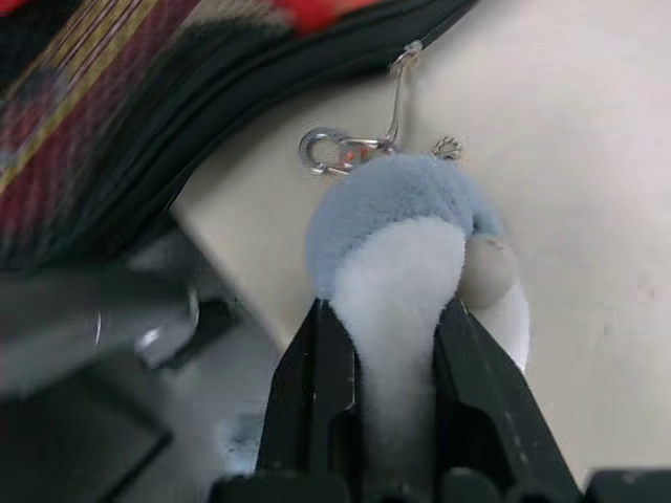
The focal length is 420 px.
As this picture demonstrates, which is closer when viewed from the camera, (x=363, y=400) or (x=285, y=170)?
(x=363, y=400)

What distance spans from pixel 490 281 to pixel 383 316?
0.036 meters

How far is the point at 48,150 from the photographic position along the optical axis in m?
0.112

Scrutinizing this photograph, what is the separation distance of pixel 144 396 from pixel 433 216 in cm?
88.8

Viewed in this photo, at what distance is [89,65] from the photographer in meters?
0.117

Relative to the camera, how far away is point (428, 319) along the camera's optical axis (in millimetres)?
72

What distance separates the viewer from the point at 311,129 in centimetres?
13.4

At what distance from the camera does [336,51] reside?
12.3cm

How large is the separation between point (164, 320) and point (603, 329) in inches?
16.27

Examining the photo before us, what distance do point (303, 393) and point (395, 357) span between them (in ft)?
0.055

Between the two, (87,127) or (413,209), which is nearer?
(413,209)

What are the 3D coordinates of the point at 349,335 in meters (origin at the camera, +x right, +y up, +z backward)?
(0.003, -0.015, -0.072)

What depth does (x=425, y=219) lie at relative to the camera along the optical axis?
79 mm

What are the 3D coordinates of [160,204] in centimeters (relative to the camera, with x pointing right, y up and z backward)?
(-5.1, 1.4, -12.5)

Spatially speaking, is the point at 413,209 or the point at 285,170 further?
the point at 285,170

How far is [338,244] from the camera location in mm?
83

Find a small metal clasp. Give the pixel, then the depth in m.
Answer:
[326, 150], 0.133 m

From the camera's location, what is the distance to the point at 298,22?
4.69 inches
